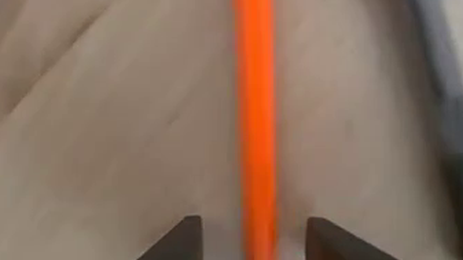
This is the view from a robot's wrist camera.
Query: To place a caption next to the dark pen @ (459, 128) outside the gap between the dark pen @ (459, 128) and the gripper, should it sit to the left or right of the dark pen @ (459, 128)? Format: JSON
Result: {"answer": "right"}
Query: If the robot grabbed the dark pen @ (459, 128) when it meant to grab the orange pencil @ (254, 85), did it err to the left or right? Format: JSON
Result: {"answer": "right"}
